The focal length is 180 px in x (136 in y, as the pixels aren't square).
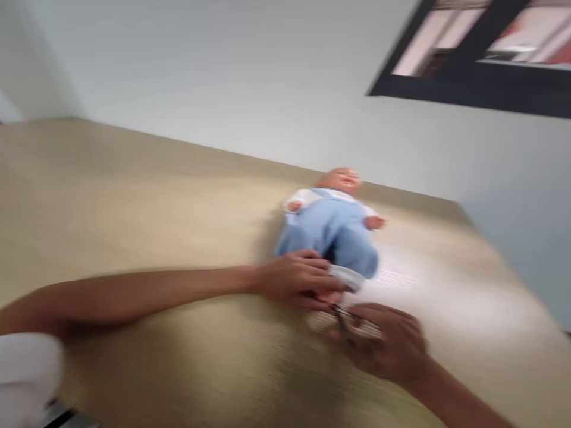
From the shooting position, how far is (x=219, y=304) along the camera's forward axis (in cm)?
23.6

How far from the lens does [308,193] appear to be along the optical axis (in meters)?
0.462

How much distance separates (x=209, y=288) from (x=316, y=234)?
19.6 cm

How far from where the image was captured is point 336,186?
491mm

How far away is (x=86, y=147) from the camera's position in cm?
53.4

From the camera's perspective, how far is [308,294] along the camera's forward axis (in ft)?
0.878

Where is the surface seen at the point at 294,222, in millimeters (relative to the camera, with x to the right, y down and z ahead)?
(13, 20, 340)

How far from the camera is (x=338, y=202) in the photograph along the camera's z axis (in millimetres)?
411

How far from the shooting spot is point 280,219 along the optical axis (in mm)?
425

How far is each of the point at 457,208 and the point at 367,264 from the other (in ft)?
2.004

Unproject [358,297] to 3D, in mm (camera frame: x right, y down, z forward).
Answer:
(245, 377, 682)

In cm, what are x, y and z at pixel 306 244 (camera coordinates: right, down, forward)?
(3.2, 6.7, 31.3)

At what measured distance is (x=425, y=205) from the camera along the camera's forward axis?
683mm

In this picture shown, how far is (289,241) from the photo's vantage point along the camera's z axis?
318 millimetres
